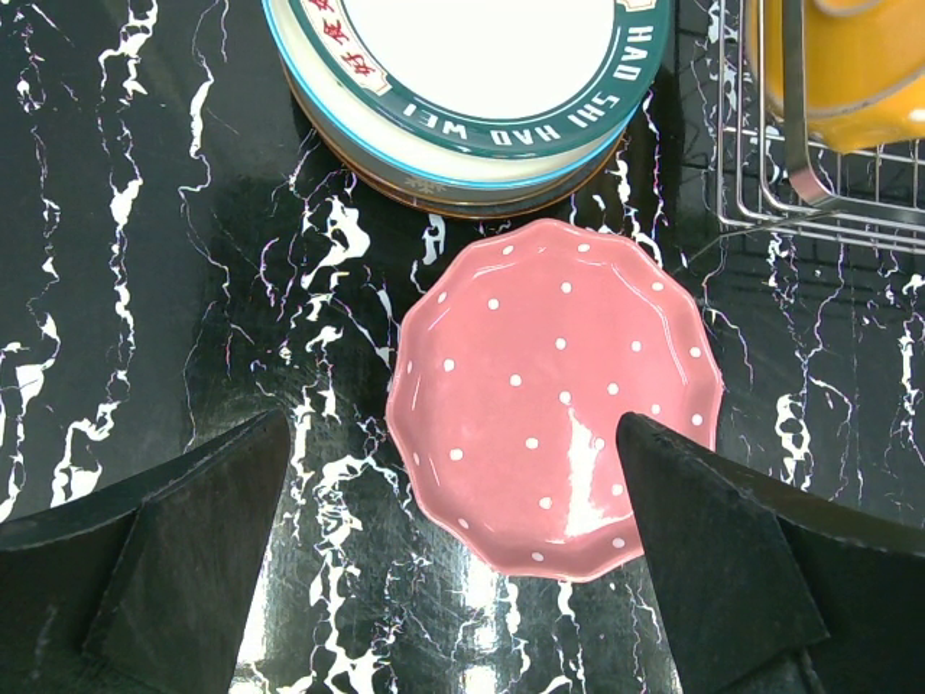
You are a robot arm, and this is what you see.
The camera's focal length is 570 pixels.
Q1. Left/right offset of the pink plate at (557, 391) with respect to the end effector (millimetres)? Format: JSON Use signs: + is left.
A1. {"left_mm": -54}

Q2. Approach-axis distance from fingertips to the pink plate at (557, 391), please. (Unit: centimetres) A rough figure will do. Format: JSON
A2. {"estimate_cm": 11}

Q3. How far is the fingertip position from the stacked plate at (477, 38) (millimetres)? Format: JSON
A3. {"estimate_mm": 222}

